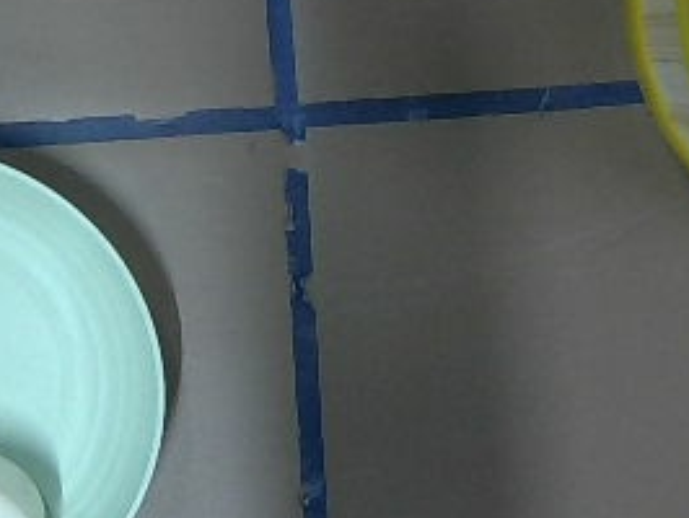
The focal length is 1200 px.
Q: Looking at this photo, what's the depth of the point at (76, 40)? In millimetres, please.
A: About 474 millimetres.
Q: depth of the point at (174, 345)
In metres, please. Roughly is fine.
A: Depth: 0.50 metres.
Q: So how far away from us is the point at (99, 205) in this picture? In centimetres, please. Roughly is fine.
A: Roughly 49 centimetres.
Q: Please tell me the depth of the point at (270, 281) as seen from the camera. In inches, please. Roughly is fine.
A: Looks like 20 inches.
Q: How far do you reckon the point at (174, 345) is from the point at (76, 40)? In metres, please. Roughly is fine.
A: approx 0.13 metres
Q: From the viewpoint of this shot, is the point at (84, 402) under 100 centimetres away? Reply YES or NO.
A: YES
